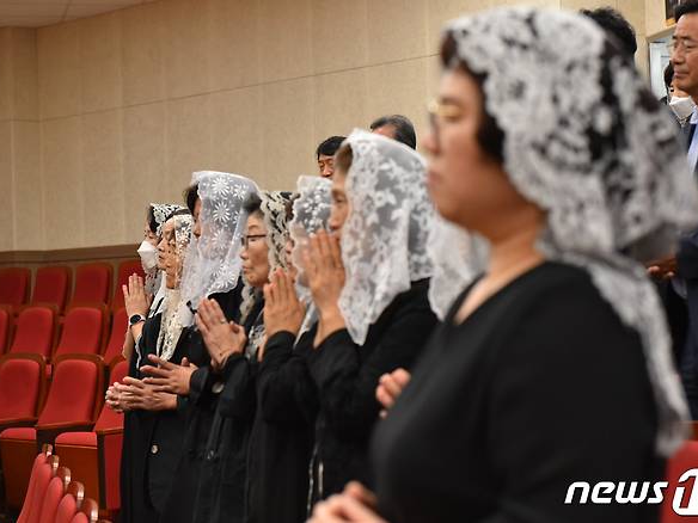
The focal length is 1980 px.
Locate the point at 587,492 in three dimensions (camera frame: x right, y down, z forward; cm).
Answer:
(23, 22, 187)

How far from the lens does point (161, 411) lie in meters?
7.00

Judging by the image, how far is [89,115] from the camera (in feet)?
61.0

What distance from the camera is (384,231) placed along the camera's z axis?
4.14m

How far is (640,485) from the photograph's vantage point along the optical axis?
75.5 inches

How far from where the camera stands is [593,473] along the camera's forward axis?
5.88 feet

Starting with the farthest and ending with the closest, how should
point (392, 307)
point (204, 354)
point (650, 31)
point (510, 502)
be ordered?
point (650, 31), point (204, 354), point (392, 307), point (510, 502)

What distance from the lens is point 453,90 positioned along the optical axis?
2040 millimetres

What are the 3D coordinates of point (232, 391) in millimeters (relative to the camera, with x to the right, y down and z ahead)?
(-317, 353, 5395)

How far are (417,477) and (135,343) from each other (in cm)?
635

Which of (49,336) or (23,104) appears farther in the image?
(23,104)

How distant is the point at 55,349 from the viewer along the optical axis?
594 inches

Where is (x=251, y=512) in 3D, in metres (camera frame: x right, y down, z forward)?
(-0.24, 0.62, 4.88)

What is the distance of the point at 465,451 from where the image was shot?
1916mm

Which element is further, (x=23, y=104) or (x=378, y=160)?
(x=23, y=104)

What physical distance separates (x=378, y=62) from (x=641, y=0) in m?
2.59

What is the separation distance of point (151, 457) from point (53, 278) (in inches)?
429

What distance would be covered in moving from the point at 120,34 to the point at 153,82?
71 centimetres

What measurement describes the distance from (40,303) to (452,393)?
14448mm

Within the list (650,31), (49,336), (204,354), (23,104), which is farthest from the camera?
(23,104)

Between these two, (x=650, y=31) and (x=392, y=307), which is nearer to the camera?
(x=392, y=307)

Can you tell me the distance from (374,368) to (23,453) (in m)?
8.00

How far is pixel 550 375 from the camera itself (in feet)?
5.94
